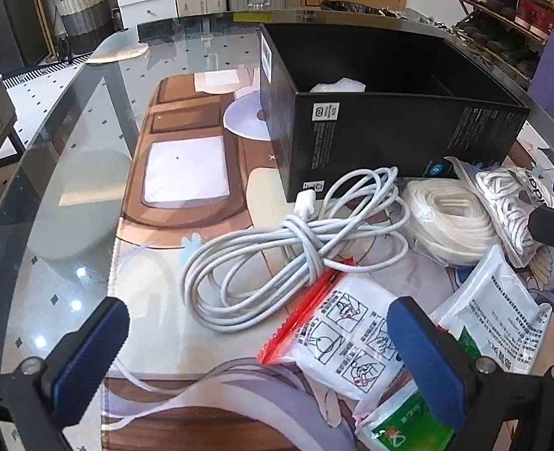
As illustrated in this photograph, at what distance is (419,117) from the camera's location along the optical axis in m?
0.149

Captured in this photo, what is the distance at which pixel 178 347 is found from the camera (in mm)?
132

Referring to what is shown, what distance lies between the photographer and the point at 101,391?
0.114 m

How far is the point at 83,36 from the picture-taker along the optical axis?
4.417 ft

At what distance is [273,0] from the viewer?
145.6 cm

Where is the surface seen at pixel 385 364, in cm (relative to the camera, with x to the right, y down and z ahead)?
(4.3, 5.5, 10.9)

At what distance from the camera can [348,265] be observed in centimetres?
14.2

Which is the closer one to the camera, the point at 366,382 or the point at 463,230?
the point at 366,382

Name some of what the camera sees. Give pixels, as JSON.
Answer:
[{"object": "glass table", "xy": [24, 227]}]

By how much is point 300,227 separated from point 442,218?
84mm

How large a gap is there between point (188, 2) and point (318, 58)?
1.712m

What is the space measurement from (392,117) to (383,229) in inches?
2.33

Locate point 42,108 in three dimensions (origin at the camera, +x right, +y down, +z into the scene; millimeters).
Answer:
(-1099, -537, 1064)

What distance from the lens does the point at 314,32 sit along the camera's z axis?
206 mm

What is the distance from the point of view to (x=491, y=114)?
0.152 meters

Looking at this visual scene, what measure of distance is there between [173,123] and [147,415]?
212 mm

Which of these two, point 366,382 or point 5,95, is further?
point 5,95

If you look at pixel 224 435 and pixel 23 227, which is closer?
pixel 224 435
